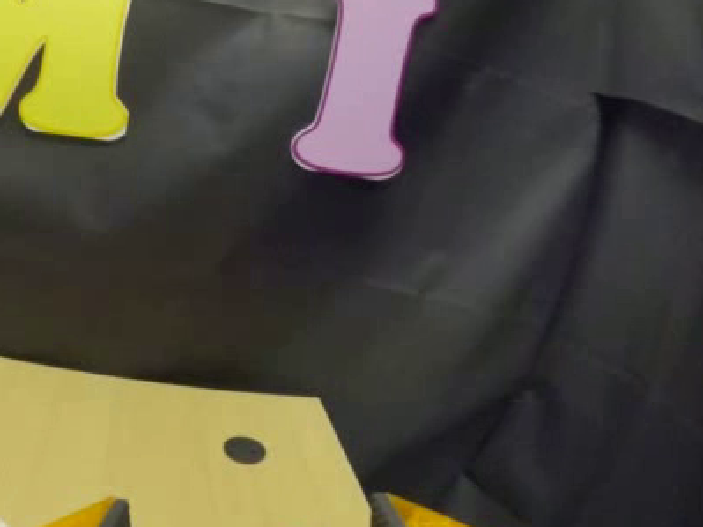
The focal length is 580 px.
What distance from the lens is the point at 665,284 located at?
0.81 meters

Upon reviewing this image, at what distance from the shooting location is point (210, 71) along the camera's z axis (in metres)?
0.68

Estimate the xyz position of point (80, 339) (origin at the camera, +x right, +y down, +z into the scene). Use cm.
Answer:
(-37.5, 11.7, 73.8)

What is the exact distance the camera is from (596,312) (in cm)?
89.5

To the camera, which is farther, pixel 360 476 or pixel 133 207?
pixel 360 476

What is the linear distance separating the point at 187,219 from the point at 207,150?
0.10 meters

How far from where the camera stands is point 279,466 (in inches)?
27.03

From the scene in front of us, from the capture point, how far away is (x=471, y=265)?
0.86m

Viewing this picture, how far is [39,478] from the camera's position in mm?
528

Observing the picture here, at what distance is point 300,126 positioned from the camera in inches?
28.46

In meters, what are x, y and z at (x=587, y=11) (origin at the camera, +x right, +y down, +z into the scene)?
(0.409, -0.471, 0.826)

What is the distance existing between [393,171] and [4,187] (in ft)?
1.70

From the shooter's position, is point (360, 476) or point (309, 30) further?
point (360, 476)

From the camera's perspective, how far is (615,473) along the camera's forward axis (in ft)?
2.65

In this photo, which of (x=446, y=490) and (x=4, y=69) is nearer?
(x=4, y=69)

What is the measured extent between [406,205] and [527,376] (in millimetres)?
421

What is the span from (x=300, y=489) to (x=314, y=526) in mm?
67

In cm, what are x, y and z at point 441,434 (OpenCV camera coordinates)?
(16.4, 32.6, 95.1)

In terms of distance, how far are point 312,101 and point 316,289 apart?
0.29 meters

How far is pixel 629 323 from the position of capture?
33.26 inches

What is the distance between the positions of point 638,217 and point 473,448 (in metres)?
0.54
